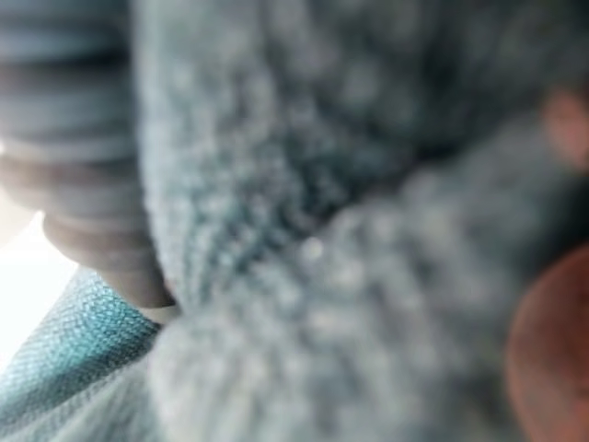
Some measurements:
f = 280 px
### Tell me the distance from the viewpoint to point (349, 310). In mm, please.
42 mm

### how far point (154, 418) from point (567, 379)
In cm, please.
7.3 cm

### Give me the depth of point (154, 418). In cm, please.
4.8 cm

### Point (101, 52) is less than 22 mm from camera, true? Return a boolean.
false

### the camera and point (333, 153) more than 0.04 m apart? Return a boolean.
true

